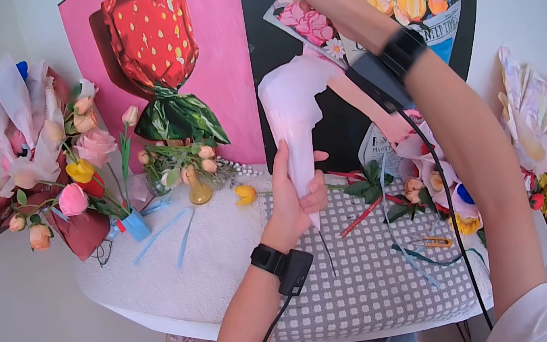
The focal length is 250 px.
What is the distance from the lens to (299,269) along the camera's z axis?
1.077 ft

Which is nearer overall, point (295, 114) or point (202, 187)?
point (295, 114)

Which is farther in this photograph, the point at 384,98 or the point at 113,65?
the point at 113,65

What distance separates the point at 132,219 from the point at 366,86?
488mm

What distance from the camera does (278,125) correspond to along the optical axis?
37.4cm

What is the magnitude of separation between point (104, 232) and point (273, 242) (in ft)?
1.500

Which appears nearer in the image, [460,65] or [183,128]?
[460,65]

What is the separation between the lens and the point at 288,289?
0.324 meters

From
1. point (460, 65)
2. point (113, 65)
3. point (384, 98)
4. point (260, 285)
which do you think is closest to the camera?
point (384, 98)

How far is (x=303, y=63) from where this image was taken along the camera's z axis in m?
0.370

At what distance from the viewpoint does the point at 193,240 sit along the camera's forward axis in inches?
19.23

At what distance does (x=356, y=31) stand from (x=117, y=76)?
49.9cm

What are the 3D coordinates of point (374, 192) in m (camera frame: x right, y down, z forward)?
(0.223, 0.044, 0.513)

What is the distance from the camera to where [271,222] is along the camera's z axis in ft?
1.221

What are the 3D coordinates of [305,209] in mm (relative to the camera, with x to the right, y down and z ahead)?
(52, 61, 393)

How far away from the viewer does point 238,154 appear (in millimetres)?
615

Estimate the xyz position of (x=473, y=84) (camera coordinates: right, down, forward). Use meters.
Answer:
(0.432, -0.207, 0.387)

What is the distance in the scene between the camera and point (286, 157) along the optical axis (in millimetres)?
376

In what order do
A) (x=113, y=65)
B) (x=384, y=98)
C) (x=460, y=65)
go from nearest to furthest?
(x=384, y=98) < (x=460, y=65) < (x=113, y=65)

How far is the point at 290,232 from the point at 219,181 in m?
0.244

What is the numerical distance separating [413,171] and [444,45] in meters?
0.310

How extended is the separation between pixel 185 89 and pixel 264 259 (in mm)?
383

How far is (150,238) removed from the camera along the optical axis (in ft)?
1.631
